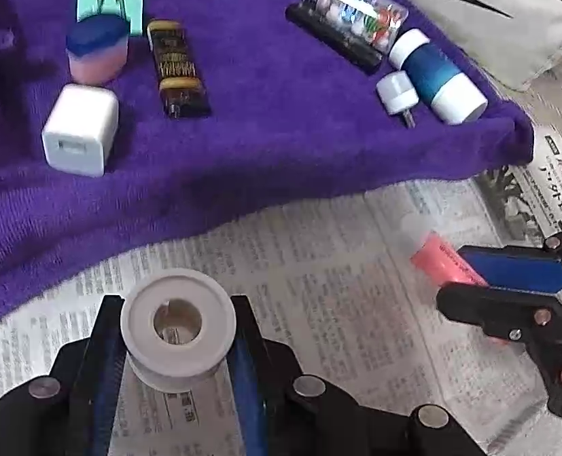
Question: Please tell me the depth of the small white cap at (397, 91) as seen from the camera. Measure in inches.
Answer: Close to 9.8 inches.

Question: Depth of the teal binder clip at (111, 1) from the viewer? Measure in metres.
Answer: 0.210 metres.

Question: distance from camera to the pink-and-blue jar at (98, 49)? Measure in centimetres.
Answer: I'd estimate 17.4 centimetres.

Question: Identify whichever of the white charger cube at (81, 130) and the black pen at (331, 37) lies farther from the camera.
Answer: The black pen is the more distant one.

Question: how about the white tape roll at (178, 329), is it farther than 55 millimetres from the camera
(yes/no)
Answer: yes

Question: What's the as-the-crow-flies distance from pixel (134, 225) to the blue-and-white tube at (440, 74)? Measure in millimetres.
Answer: Looks like 227 millimetres.

